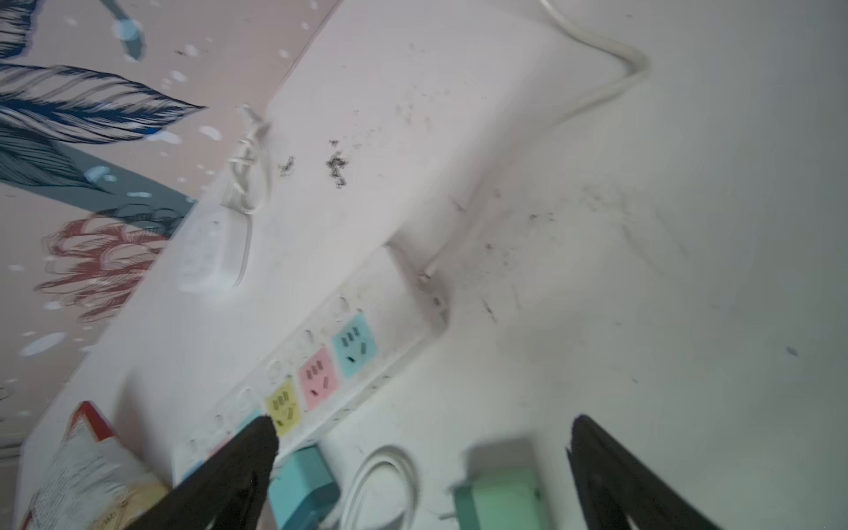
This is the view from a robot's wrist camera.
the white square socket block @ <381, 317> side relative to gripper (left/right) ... left
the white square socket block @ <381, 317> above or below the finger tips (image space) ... above
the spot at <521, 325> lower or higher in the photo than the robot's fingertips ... higher
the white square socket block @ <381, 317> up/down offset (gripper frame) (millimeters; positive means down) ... 45
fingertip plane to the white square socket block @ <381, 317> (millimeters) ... 115
